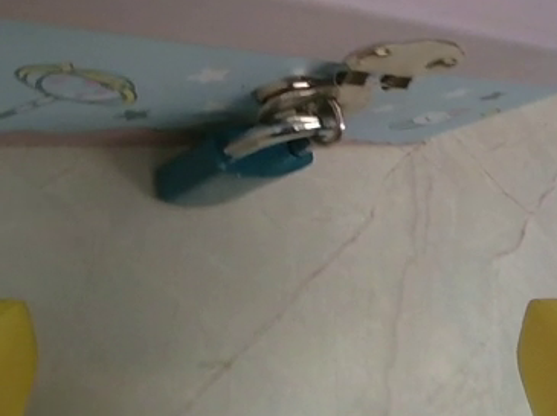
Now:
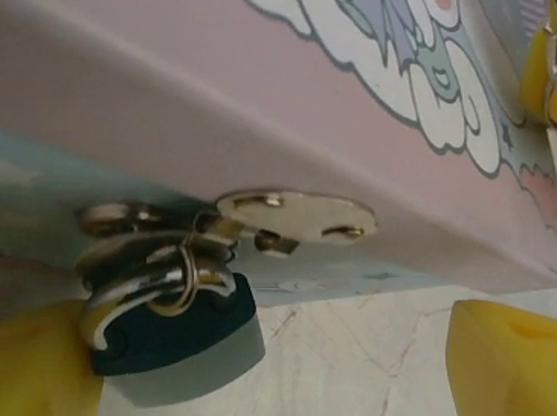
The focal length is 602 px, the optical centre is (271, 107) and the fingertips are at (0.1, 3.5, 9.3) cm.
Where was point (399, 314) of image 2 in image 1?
[535, 162]
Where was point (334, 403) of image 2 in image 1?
[468, 219]
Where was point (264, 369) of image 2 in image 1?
[398, 179]
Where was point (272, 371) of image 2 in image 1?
[405, 181]
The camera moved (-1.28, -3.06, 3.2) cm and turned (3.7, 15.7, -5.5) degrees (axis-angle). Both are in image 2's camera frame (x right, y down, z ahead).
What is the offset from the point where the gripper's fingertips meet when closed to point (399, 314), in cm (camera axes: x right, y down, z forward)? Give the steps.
Match in image 1: (535, 162)
Lens distortion: small
Without the rotation = (535, 162) rotated by (-3.7, -15.7, 5.5) degrees = (349, 212)
Parallax in y = 212 - 314 = -102 px
Pixels from centre = 212 - 107 = 105 px
Depth = (focal length * move down - pixels from centre * move ahead) / parallax = (602 * (-3.06) - 105 * 3.2) / (-102) = (-1842.12 - 336) / (-102) = -2178.12 / (-102) = 21.4 cm
Right of the camera = (x - centre x) * depth / focal length = (399 - 271) * 21.4 / 602 = 4.6 cm
Down from the camera = (y - centre y) * depth / focal length = (314 - 107) * 21.4 / 602 = 7.4 cm
From the fingertips = (right, down, depth) - fingertips = (4.6, 7.4, 21.4) - (0.1, 3.5, 9.3) = (4.5, 3.9, 12.1) cm
Between the fingers? no
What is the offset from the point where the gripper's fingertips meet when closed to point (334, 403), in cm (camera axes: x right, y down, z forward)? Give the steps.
Match in image 1: (468, 219)
Lens distortion: small
Without the rotation = (468, 219) rotated by (-3.7, -15.7, 5.5) degrees = (285, 264)
Parallax in y = 264 - 403 = -139 px
Pixels from centre = 264 - 107 = 157 px
Depth = (focal length * move down - pixels from centre * move ahead) / parallax = (602 * (-3.06) - 157 * 3.2) / (-139) = (-1842.12 - 502.4) / (-139) = -2344.52 / (-139) = 16.9 cm
Right of the camera = (x - centre x) * depth / focal length = (334 - 271) * 16.9 / 602 = 1.8 cm
Down from the camera = (y - centre y) * depth / focal length = (403 - 107) * 16.9 / 602 = 8.3 cm
From the fingertips = (right, down, depth) - fingertips = (1.8, 8.3, 16.9) - (0.1, 3.5, 9.3) = (1.7, 4.8, 7.6) cm
Between the fingers? no
